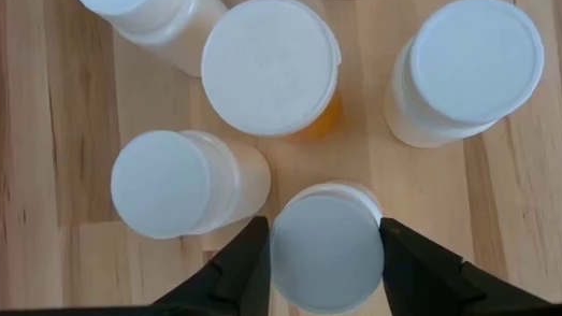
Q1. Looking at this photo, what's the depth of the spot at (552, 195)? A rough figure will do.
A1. It's roughly 15 centimetres from the lens.

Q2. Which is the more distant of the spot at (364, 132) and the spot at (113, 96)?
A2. My answer is the spot at (113, 96).

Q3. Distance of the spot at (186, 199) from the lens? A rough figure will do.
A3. Roughly 11 centimetres.

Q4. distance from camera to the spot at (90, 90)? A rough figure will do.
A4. Roughly 20 centimetres.

